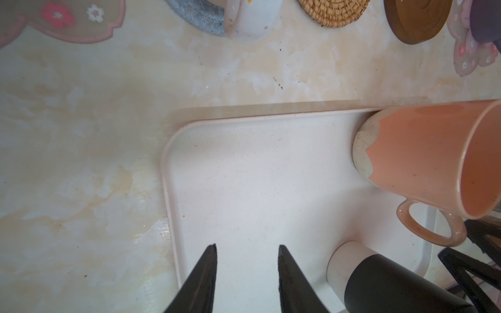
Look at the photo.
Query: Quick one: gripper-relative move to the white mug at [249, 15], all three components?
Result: right 0.1cm, up 10.3cm, forward 2.8cm
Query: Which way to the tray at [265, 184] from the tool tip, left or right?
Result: right
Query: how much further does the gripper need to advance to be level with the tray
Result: 8.5cm
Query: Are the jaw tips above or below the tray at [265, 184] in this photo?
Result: below
